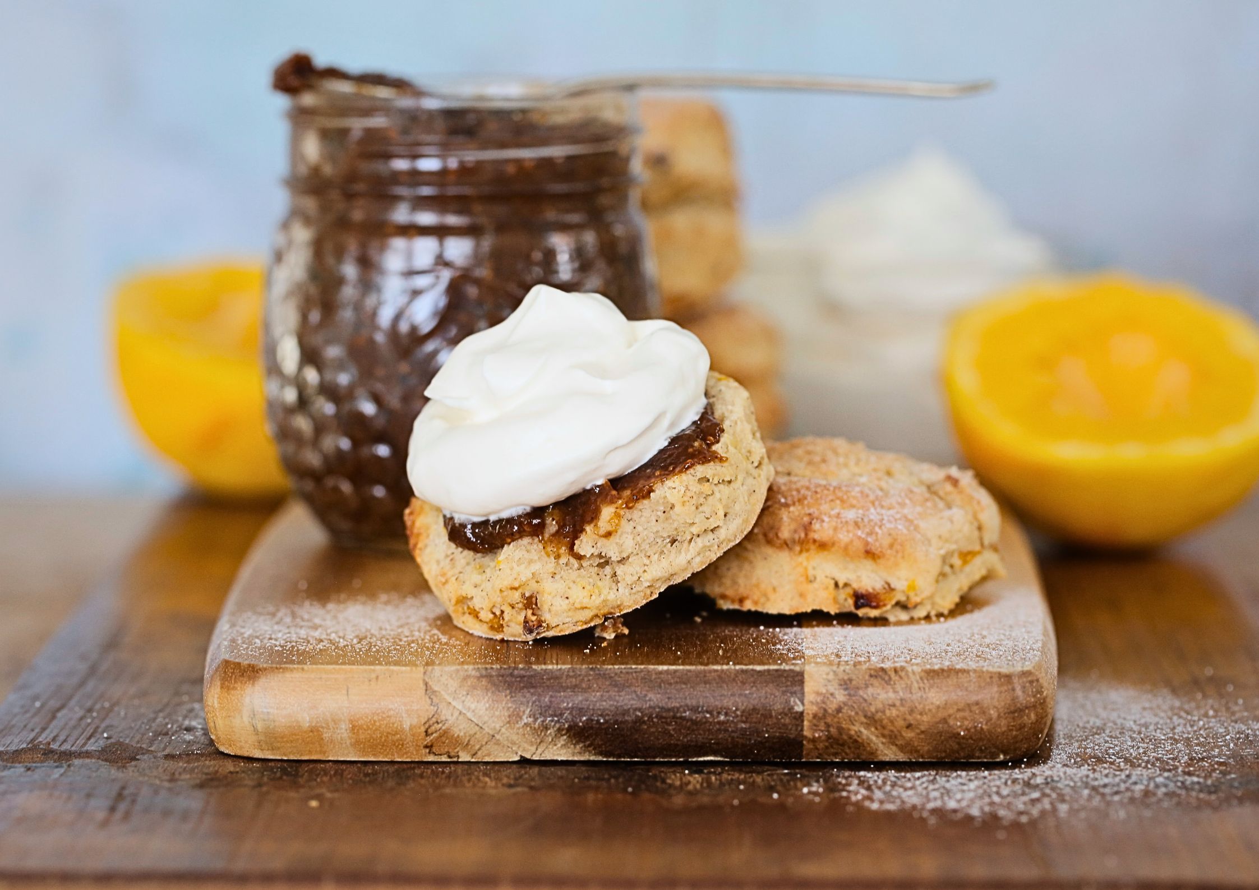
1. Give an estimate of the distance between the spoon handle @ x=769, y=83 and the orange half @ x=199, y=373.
172mm
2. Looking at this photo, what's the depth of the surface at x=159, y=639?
440mm
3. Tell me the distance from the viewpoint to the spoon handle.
428mm
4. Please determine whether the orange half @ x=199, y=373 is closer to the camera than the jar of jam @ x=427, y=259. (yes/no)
no
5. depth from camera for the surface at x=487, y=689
373mm
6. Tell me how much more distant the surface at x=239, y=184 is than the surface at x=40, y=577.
127mm
